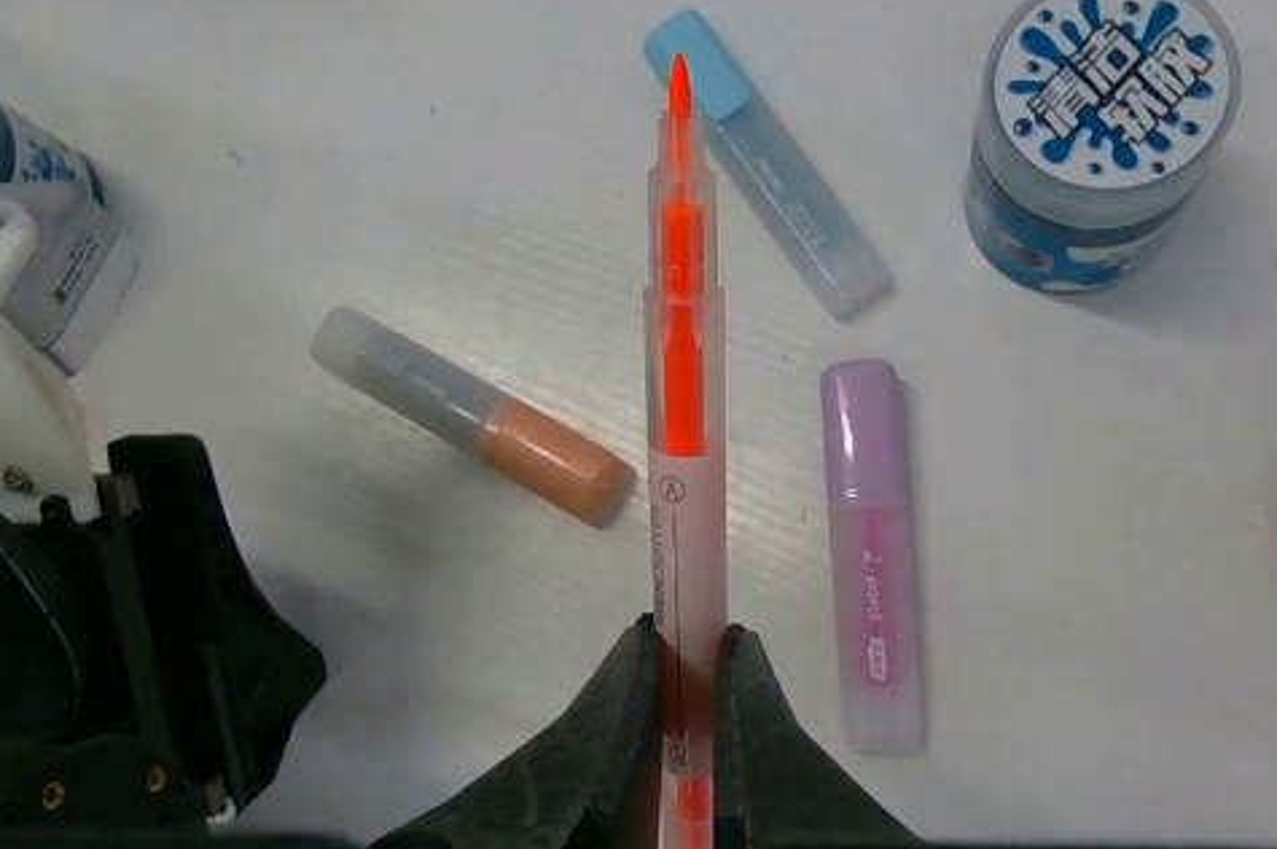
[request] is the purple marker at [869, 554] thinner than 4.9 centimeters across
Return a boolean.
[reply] true
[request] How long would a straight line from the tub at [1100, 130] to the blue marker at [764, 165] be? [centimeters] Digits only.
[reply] 11.1
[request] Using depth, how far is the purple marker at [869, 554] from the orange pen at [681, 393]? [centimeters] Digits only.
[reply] 19.0
